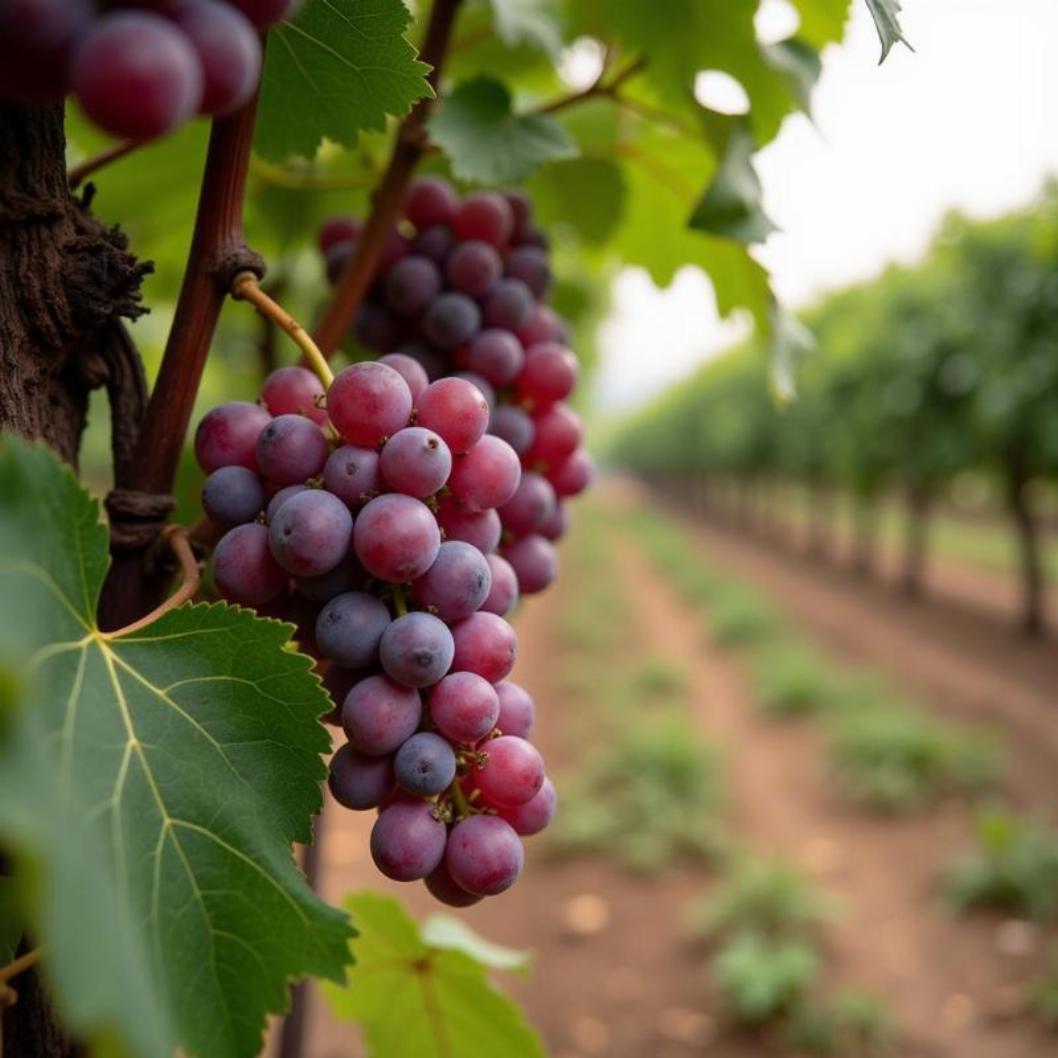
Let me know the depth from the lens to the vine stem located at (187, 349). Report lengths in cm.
Somewhere near 36.0 cm.

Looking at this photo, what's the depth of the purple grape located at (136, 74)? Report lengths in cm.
The camera is 26.9 cm from the purple grape located at (136, 74).

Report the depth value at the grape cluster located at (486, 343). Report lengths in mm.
I'd say 453 mm.

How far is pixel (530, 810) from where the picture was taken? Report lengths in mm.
I'd estimate 361 mm.

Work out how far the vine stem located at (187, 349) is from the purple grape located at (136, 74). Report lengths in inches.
Close to 3.9 in.

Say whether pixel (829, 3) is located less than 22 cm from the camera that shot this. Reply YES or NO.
NO

